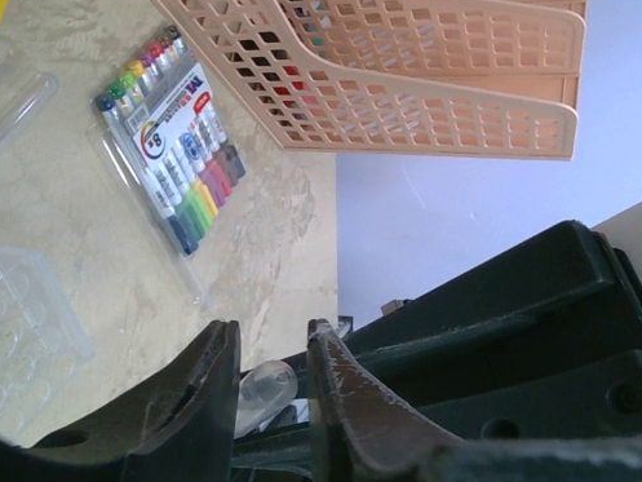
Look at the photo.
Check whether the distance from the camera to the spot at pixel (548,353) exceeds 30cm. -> No.
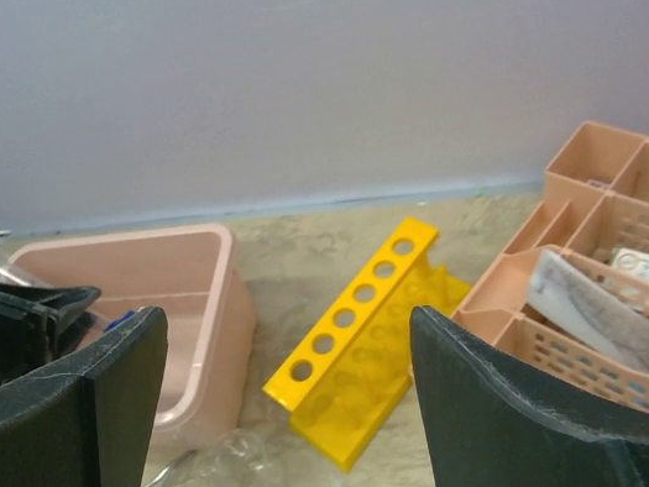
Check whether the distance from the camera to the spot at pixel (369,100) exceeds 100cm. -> No.
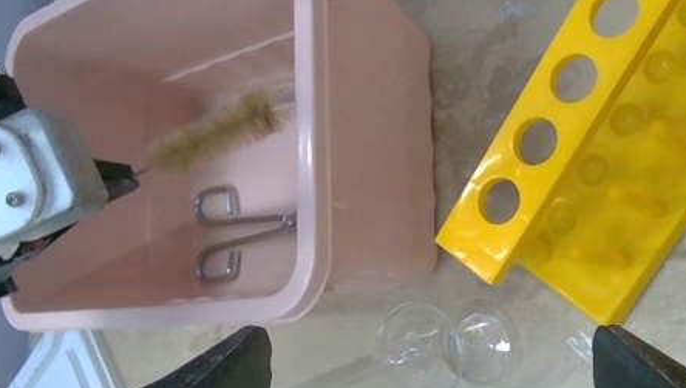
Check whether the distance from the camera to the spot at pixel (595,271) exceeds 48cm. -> No.
